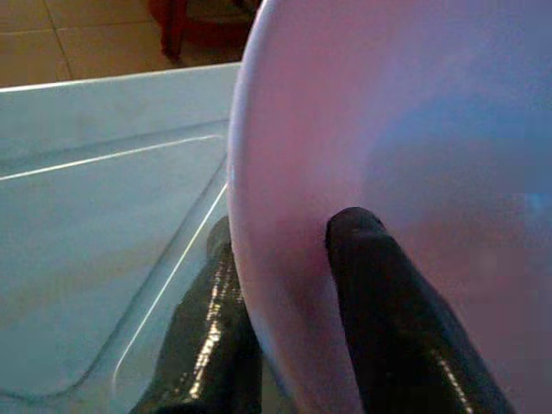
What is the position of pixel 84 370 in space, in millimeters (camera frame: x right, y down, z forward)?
(-45, 40, 82)

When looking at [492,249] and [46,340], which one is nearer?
[46,340]

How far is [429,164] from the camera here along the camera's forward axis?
11.3cm

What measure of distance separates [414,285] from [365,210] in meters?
0.031

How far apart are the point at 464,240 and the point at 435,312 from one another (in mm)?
67

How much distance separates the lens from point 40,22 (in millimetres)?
839

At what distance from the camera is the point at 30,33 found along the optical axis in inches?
32.55

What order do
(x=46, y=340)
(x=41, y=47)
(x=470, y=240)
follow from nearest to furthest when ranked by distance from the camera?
(x=46, y=340)
(x=470, y=240)
(x=41, y=47)

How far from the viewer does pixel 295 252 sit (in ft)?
0.265

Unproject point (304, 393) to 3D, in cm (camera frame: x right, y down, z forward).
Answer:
(0.5, 3.4, 6.1)

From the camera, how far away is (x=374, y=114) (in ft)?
0.338

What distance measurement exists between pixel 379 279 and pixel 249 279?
0.079ft

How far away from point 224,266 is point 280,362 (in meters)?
0.020

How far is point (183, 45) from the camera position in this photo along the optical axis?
90.1 cm

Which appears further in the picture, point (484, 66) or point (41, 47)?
point (41, 47)

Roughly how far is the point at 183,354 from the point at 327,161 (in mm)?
62

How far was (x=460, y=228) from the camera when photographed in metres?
0.116

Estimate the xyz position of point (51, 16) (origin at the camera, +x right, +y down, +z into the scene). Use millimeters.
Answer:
(-548, -452, 850)

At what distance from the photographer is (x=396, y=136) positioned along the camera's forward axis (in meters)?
0.109

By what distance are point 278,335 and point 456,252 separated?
0.262 ft

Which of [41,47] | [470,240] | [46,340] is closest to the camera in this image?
[46,340]

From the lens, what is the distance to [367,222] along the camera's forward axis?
84 millimetres
